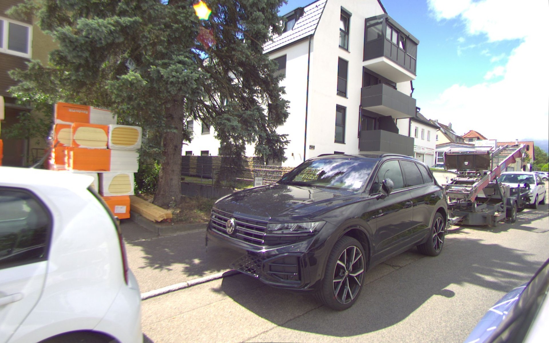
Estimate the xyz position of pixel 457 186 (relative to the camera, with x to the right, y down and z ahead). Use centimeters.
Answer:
(500, 47, 762)

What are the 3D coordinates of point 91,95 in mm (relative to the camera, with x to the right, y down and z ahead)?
(-4834, -1899, 7635)

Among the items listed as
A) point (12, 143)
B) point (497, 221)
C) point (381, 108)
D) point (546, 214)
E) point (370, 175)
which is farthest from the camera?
point (381, 108)

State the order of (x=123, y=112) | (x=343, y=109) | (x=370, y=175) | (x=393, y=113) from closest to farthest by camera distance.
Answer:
(x=370, y=175)
(x=123, y=112)
(x=343, y=109)
(x=393, y=113)

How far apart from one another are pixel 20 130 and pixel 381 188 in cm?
1200

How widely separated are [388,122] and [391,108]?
1204 mm

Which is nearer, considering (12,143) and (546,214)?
(546,214)

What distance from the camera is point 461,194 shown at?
24.6 feet

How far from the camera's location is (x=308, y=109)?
51.4 ft

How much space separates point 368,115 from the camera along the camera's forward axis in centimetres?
1985

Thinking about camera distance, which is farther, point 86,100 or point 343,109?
point 343,109

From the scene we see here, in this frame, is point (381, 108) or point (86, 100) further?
point (381, 108)

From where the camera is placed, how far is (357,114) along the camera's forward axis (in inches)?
735

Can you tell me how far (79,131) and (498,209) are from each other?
1082 cm

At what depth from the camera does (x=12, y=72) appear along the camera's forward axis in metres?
5.35

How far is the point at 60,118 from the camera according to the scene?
6478mm

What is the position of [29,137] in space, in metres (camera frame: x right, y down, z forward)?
(-8.67, -1.06, 10.19)

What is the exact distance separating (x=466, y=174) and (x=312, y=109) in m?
8.56

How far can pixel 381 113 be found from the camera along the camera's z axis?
20.7 m

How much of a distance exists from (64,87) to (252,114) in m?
4.61

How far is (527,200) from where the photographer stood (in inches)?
407

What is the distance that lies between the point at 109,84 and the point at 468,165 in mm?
8947

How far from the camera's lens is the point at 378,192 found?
367 centimetres
